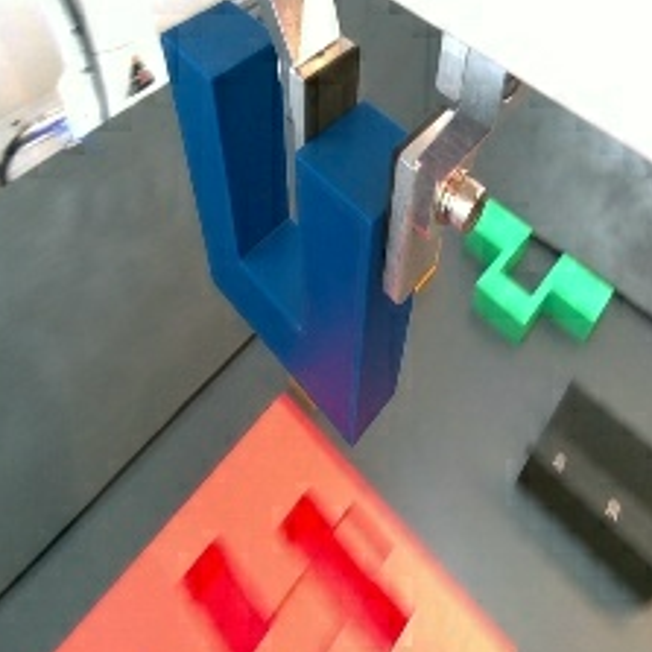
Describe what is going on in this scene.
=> A gripper with metal fingers is holding a blue U-shaped piece above a grey surface. Below it is a red board with recessed slots, and off to the right are a green zigzag-shaped piece and a black block.
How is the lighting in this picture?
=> The scene is brightly lit, with some washed-out white areas near the top.
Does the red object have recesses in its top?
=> Yes, there are recesses cut into its top surface.
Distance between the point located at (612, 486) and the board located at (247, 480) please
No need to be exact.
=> 0.33 metres
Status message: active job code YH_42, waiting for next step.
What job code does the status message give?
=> YH_42
